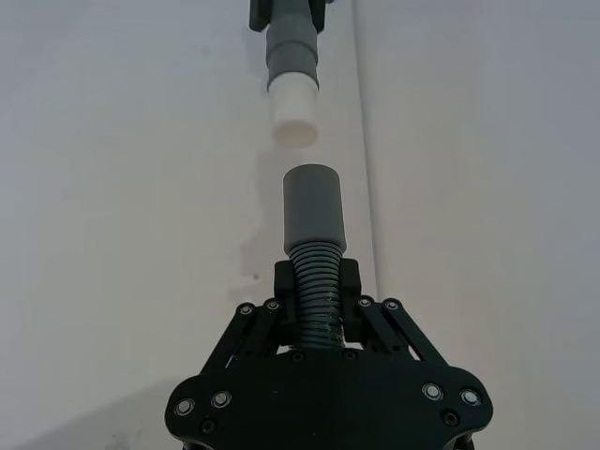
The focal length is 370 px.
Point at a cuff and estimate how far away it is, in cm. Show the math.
Position in the image: (312, 207)
Endpoints: (284, 210), (341, 207)
Span in the image = sqrt((341 - 284)^2 + (210 - 207)^2) = 57 px
Real span ≈ 2.8 cm
Distance from the camera = focal length * real span / span in the image = 370 * 2.8 / 57 = 18.2 cm
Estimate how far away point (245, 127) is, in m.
0.395
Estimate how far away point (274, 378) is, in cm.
10.9
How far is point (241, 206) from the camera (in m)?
0.373
